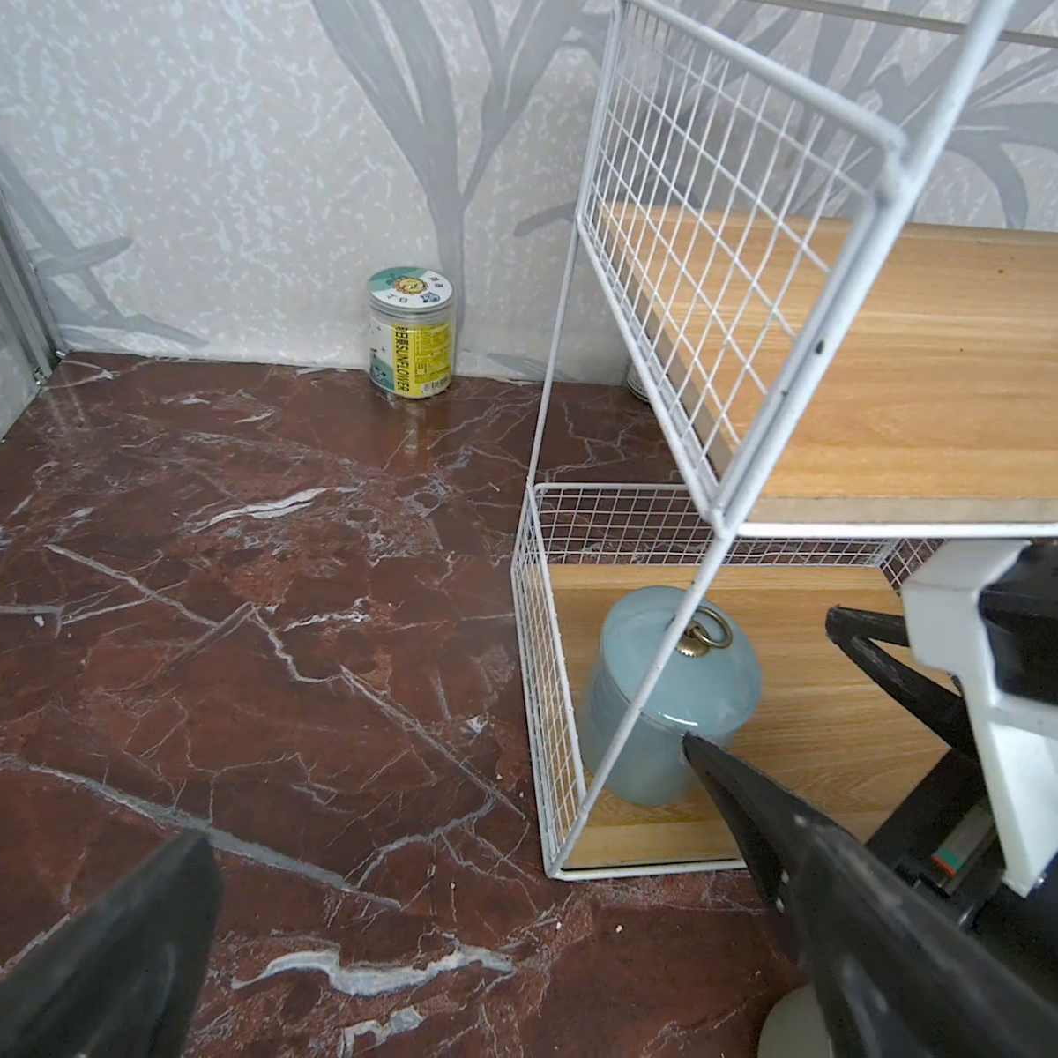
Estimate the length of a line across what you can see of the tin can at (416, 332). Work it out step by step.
True span ≈ 7.6 cm
Edges: (368, 332), (453, 332)
Span in pixels = 453 − 368 = 85 px
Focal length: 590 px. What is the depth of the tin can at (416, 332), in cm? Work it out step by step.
Depth = focal length × true span / span in pixels = 590 × 7.6 / 85 = 52.8 cm
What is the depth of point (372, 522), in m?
0.460
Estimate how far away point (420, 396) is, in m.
0.572
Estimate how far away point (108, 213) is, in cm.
51.2
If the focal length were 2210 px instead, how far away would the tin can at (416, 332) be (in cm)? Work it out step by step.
Depth = focal length × true span / span in pixels = 2210 × 7.6 / 85 = 197.6 cm
